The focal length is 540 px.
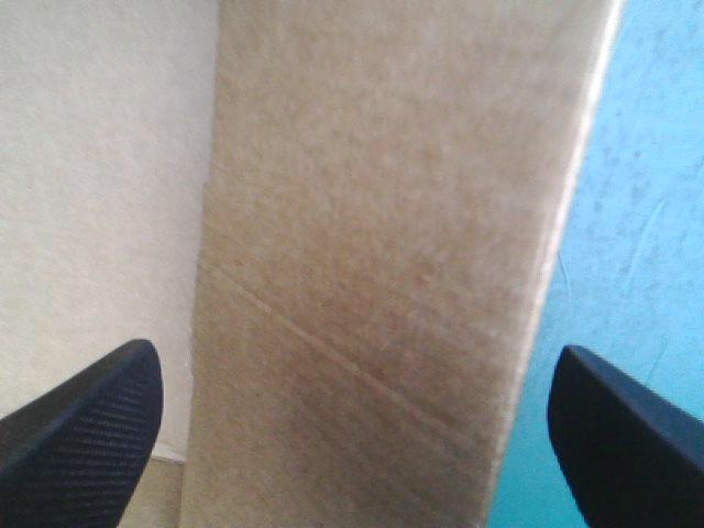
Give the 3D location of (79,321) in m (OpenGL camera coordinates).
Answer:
(-0.103, -0.032, -0.208)

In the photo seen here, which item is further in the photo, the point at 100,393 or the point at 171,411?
the point at 171,411

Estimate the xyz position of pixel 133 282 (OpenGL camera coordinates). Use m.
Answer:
(-0.081, -0.016, -0.203)

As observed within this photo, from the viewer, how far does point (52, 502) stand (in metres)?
0.081

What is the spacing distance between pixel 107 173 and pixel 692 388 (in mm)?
221

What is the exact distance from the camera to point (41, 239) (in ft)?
0.664

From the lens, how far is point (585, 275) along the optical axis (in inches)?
7.43

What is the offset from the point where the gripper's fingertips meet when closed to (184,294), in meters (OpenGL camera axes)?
(-0.063, 0.011, -0.080)

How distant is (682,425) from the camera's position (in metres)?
0.087

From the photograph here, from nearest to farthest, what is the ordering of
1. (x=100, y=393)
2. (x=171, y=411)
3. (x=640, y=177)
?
(x=100, y=393), (x=640, y=177), (x=171, y=411)

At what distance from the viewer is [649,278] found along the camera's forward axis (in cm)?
18.7

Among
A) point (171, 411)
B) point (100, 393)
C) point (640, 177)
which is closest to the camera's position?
point (100, 393)

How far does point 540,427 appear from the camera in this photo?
0.661ft

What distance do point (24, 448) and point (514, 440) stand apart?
172 millimetres

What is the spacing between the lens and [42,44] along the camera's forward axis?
18.7 centimetres

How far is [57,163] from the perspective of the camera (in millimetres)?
196

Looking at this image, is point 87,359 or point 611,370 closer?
point 611,370

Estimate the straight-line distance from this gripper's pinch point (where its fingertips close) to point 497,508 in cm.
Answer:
12.5

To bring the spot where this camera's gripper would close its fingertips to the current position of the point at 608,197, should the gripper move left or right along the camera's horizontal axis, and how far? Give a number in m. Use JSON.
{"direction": "right", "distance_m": 0.085}

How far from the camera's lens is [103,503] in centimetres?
9.8

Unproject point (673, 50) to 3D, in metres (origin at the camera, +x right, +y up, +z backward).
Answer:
(0.100, 0.059, -0.171)

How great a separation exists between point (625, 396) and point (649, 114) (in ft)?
0.377

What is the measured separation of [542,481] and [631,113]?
0.136 m

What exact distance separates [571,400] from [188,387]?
14.8 cm

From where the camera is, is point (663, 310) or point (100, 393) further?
point (663, 310)

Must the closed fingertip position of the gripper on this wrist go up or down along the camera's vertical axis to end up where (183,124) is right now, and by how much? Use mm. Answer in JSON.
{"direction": "up", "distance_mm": 72}
